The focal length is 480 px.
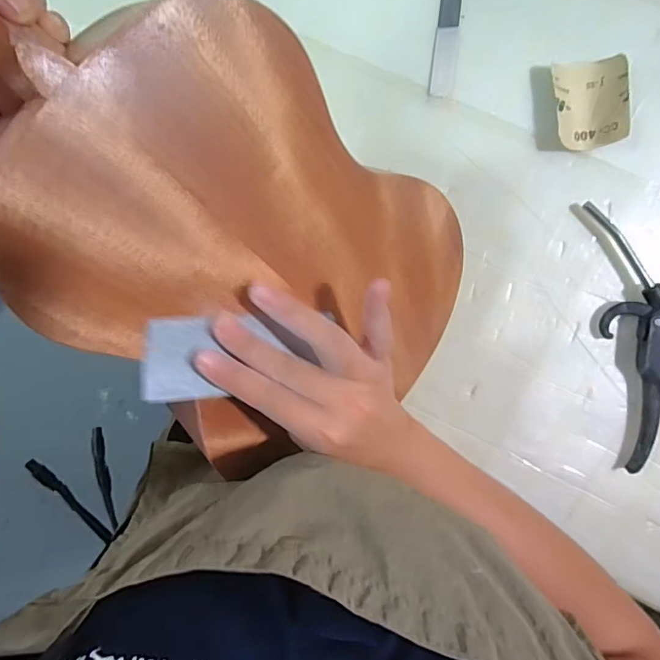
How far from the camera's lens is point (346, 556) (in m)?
0.20

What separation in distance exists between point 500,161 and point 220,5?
0.30 meters

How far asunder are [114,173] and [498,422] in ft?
1.22

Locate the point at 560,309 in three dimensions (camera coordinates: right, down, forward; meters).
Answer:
(0.202, -0.018, 0.426)

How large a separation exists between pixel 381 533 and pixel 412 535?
0.02 m

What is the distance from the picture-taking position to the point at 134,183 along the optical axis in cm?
20.4

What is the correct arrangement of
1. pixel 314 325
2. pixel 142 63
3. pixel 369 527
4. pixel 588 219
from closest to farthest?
pixel 142 63 < pixel 369 527 < pixel 314 325 < pixel 588 219

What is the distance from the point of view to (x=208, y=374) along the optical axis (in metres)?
0.25

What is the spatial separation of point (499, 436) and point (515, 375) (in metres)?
0.06

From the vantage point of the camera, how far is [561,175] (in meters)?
0.41

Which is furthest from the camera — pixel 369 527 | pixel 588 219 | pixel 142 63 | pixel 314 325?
pixel 588 219

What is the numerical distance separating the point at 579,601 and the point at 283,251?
0.28 metres

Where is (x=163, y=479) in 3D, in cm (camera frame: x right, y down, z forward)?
(-11.6, 10.3, 33.8)

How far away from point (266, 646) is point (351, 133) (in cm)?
37.9

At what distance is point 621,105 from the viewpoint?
38.9cm

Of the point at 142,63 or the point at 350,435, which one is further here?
the point at 350,435

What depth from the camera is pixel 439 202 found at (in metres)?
0.32

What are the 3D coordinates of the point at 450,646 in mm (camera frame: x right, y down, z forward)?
(43, 112, 179)

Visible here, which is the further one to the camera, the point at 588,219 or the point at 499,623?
the point at 588,219

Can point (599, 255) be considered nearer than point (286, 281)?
No

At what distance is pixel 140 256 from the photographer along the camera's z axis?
217 mm

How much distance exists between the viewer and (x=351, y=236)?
284mm

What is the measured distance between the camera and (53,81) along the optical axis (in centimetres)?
17.4
